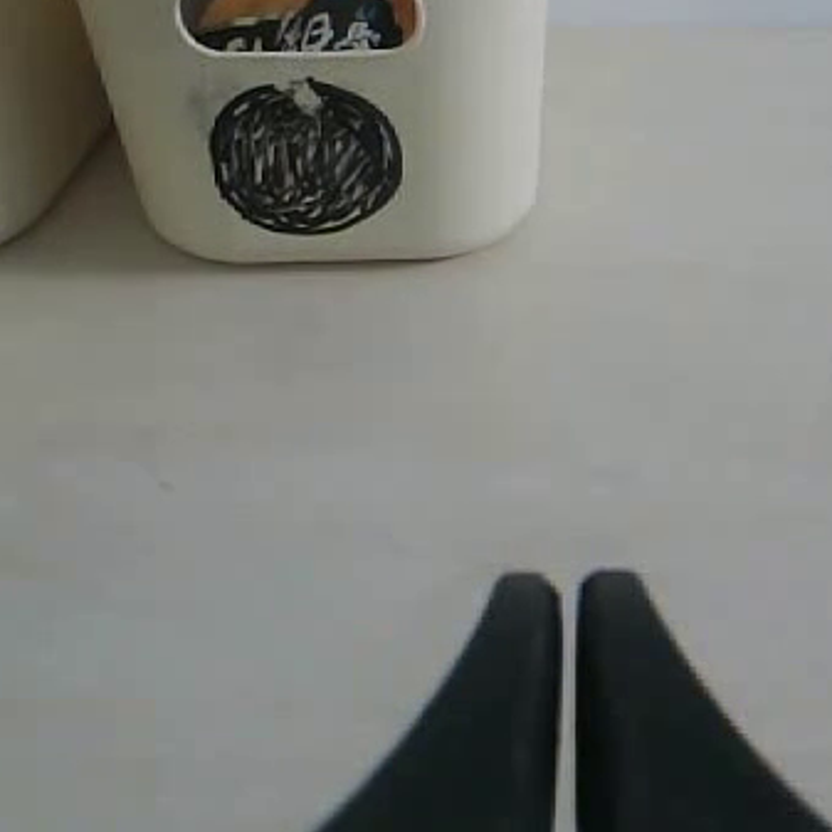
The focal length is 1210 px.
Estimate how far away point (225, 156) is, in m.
0.438
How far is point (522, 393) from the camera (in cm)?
41.4
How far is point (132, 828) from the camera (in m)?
0.286
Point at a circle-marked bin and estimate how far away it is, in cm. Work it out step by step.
Pixel: (374, 154)
Opposite edges: (87, 25), (544, 25)
Size in pixels = 544 − 87 = 457 px
Actual size ≈ 15.7 cm
Depth = focal length × actual size ÷ size in pixels = 1210 × 15.7 ÷ 457 = 41.6 cm
